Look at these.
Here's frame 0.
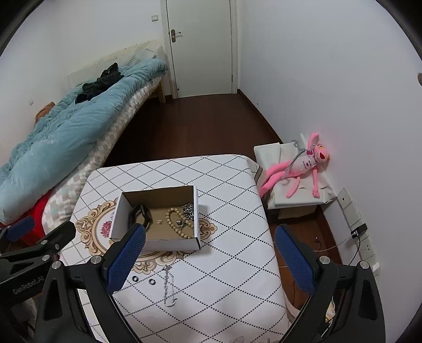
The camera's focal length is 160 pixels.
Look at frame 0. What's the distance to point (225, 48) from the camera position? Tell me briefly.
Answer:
159.5cm or so.
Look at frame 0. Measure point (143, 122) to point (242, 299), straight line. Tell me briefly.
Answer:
Close to 184.3cm.
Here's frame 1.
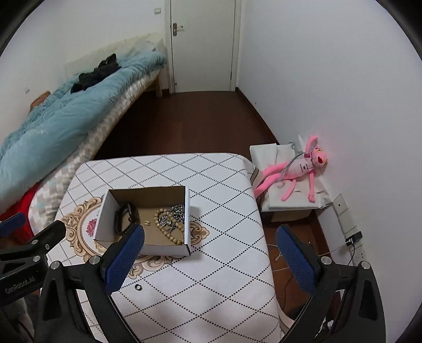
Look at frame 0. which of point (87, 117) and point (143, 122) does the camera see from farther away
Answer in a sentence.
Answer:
Point (143, 122), it's more distant.
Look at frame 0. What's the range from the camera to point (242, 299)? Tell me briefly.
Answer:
About 23.8cm from the camera.
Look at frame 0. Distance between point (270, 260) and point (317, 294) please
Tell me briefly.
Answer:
Roughly 28.2cm.
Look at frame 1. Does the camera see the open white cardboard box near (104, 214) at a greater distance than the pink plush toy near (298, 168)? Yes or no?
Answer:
No
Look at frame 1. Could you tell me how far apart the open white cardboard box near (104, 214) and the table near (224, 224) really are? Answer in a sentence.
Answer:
The distance is about 25.1cm.
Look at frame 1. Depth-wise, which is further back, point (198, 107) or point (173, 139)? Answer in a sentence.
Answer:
The farther one is point (198, 107).
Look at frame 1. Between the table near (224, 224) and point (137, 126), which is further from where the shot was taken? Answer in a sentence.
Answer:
Point (137, 126), it's more distant.
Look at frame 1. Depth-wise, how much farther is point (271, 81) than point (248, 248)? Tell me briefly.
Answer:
by 77.8cm
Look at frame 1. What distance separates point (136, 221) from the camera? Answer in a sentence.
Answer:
I'd say 32.0cm.
